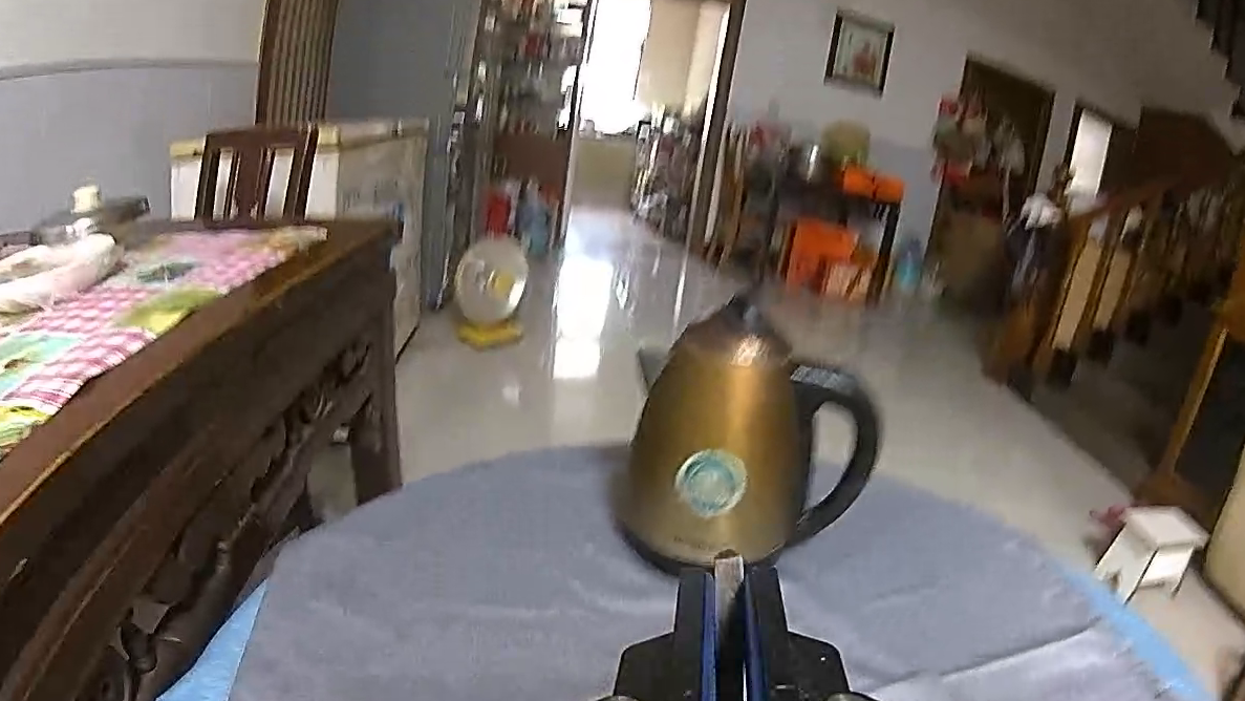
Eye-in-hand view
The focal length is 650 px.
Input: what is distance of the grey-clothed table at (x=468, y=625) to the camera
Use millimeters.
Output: 439
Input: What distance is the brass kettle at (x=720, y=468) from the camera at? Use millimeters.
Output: 505
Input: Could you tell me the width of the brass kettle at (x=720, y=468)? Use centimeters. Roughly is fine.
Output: 23
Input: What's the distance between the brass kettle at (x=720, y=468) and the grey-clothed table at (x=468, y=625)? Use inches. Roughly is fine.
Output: 9
